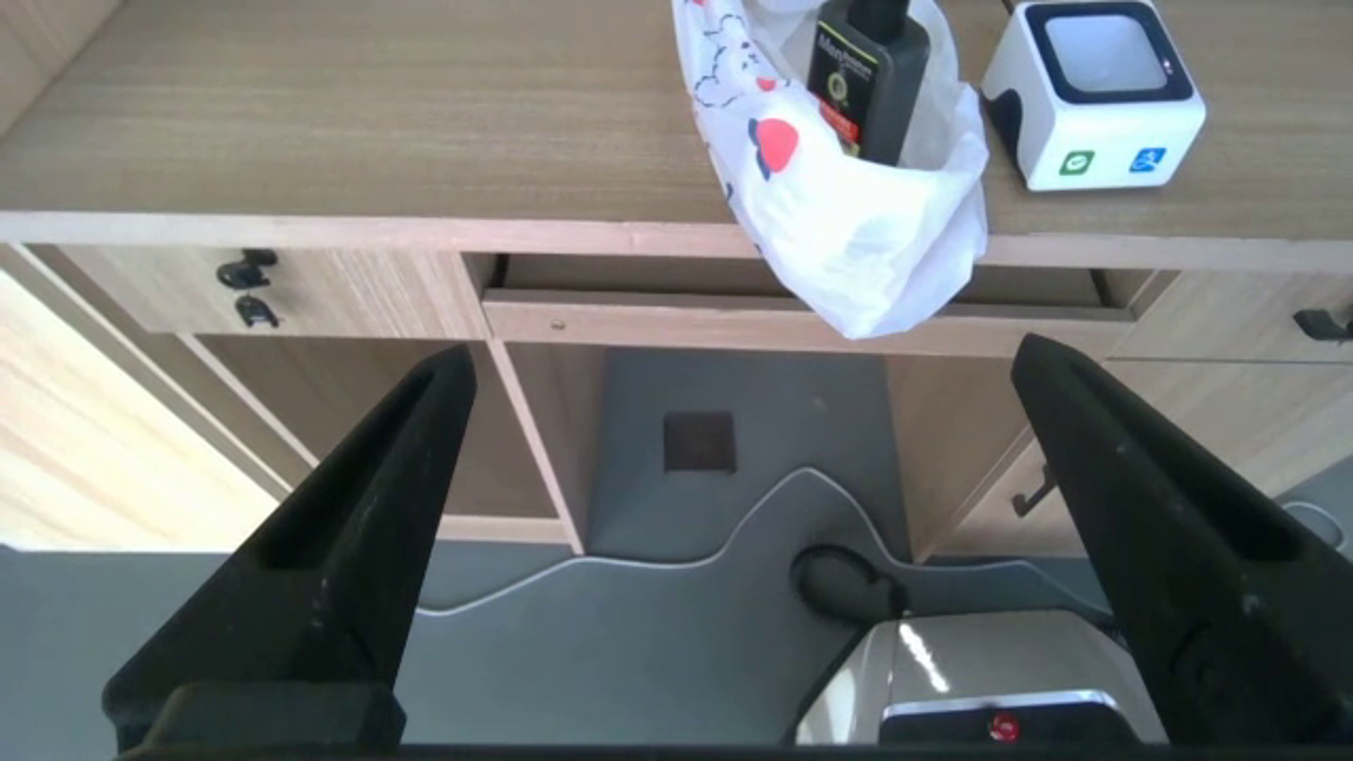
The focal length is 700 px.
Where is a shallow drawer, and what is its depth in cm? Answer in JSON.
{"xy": [345, 294], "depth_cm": 51.8}
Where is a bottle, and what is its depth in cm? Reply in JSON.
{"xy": [872, 45], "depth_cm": 36.9}
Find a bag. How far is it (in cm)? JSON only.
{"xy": [867, 231], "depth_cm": 33.6}
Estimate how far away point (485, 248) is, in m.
0.449
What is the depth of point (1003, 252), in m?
0.437
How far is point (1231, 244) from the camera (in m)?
0.428
